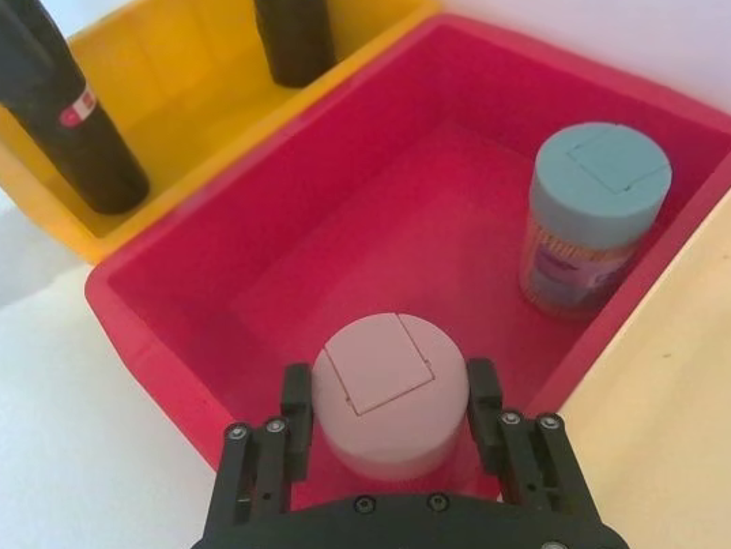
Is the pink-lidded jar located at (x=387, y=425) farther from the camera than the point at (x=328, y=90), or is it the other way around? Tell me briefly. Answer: The farther one is the point at (x=328, y=90).
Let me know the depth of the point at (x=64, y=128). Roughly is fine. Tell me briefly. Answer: 28 centimetres from the camera.
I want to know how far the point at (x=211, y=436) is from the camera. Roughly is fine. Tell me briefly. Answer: Close to 17 centimetres.
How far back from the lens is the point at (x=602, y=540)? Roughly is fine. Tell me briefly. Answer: 10 centimetres from the camera.
